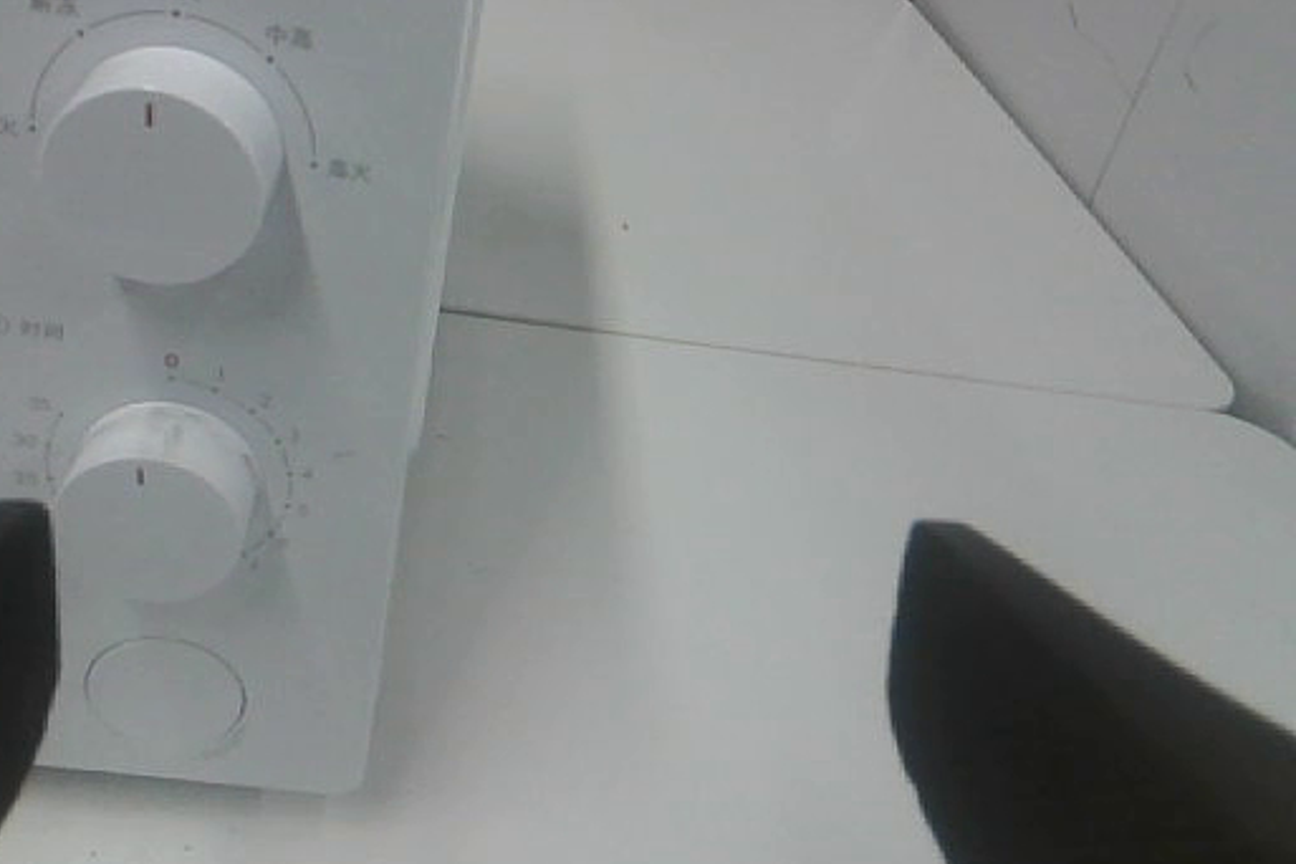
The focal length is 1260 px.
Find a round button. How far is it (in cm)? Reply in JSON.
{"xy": [170, 696], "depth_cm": 28.1}
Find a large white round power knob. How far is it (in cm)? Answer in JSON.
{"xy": [160, 157], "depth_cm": 20.2}
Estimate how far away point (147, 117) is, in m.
0.199
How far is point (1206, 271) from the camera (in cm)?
60.3
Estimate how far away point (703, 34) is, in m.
0.893
